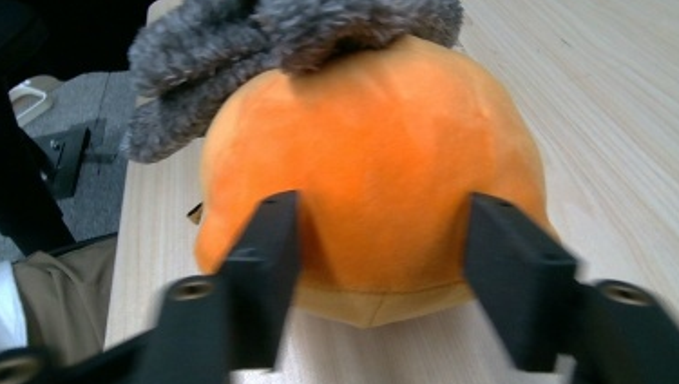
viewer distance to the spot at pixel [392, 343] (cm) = 17.7
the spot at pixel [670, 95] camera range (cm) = 26.6
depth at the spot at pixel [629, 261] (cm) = 19.2
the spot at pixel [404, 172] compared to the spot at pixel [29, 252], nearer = spot at pixel [404, 172]
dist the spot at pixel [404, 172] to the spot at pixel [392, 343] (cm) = 11.1
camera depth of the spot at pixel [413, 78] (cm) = 9.8
